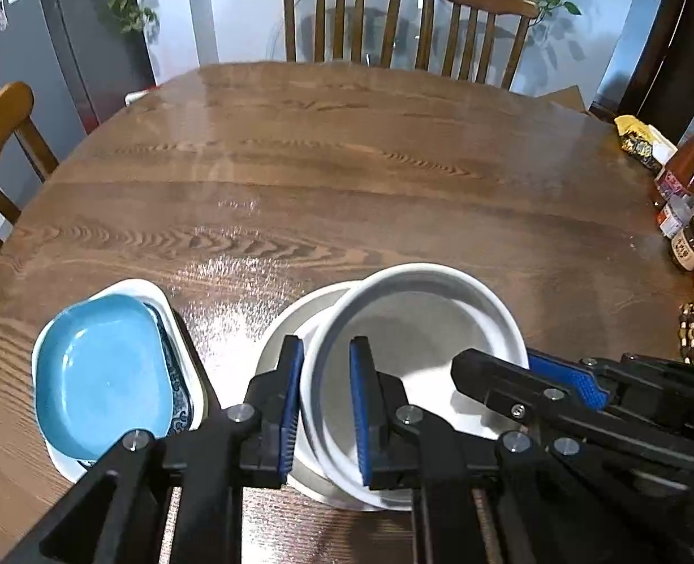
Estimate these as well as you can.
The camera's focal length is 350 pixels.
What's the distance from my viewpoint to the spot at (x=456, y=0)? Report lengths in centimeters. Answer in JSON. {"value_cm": 82}
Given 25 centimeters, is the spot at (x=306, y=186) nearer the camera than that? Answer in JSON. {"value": false}
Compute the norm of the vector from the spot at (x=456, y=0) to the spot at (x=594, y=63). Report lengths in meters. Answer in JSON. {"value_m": 0.78}
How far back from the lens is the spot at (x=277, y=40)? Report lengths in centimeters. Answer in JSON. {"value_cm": 114}
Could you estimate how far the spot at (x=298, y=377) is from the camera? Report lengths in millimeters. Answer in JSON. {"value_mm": 101}
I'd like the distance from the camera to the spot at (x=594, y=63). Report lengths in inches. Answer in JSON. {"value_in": 40}
